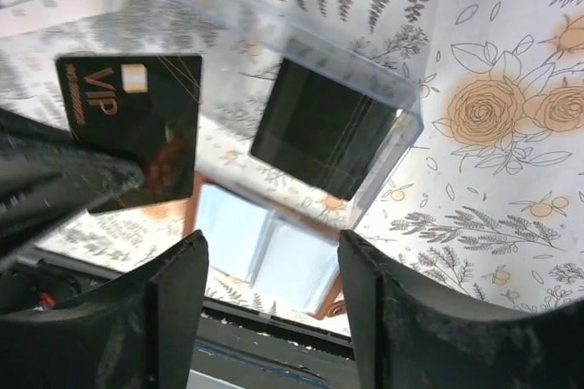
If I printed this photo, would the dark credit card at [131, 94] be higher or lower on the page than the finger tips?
In the photo, the dark credit card at [131, 94] appears higher than the finger tips.
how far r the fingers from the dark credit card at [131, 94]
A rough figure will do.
8 cm in a straight line.
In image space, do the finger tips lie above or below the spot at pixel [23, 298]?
The finger tips appear above the spot at pixel [23, 298] in the 2D image.
